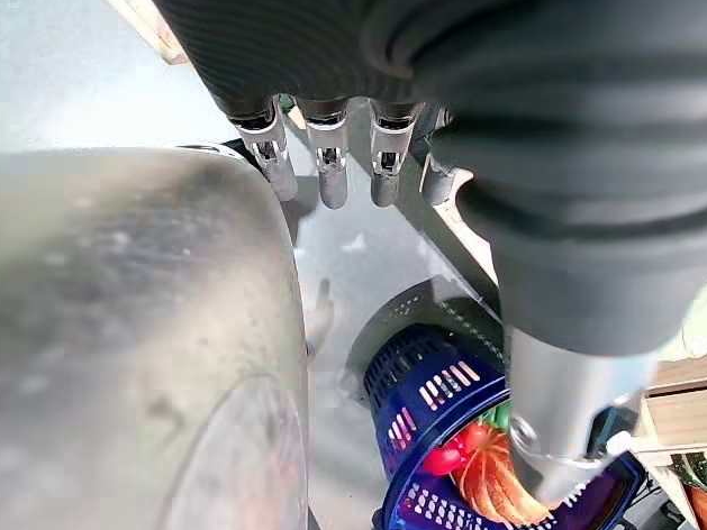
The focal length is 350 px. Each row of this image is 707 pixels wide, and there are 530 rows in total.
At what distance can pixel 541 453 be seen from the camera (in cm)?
13.0

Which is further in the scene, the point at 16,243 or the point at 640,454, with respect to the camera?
the point at 640,454

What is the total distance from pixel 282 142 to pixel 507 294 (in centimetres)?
10.7

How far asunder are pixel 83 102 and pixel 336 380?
70.3cm

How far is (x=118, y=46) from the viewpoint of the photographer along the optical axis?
1.877 feet

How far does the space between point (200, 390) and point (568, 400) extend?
0.112 meters

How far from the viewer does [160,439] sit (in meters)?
0.094

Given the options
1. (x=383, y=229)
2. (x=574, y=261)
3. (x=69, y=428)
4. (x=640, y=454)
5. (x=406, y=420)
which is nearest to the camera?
(x=574, y=261)

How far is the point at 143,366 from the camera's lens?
3.99 inches

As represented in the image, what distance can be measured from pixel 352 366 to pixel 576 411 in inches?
30.35

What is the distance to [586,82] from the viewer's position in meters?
0.046

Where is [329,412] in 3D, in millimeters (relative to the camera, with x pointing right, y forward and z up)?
(-57, 858, -366)

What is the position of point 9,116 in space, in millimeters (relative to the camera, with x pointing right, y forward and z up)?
(-523, 560, 226)

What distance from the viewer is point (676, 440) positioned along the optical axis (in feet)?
1.453

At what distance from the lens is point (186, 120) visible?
610 mm

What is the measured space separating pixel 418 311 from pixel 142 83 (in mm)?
692

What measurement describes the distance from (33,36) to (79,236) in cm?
65.7

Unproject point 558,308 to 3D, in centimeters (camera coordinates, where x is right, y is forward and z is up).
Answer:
(4.1, 7.1, -0.9)

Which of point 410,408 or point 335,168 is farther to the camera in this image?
point 410,408

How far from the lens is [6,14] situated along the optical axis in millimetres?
525

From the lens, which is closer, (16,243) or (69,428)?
(69,428)

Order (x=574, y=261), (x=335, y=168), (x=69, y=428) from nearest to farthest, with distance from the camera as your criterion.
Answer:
(x=574, y=261) < (x=69, y=428) < (x=335, y=168)

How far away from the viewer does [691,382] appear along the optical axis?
1.555ft
